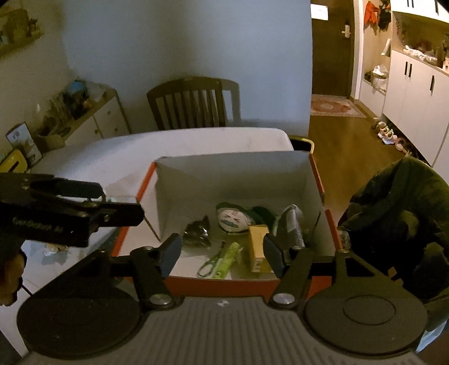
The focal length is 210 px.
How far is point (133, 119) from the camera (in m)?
1.320
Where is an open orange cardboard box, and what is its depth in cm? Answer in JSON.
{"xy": [224, 282], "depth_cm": 18.7}
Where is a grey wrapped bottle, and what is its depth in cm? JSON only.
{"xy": [292, 225], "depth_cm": 27.5}
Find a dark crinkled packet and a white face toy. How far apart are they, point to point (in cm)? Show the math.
Dark crinkled packet: pixel (198, 232), depth ≈ 33.9 cm
White face toy: pixel (233, 220), depth ≈ 32.3 cm
Difference in the image plane ≈ 6.1 cm
Depth difference = 33.9 − 32.3 = 1.6 cm
Total distance = √(difference in the image plane² + depth difference²) = √(6.1² + 1.6²) = 6.3 cm
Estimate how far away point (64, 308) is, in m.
0.039
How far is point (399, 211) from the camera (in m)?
0.412
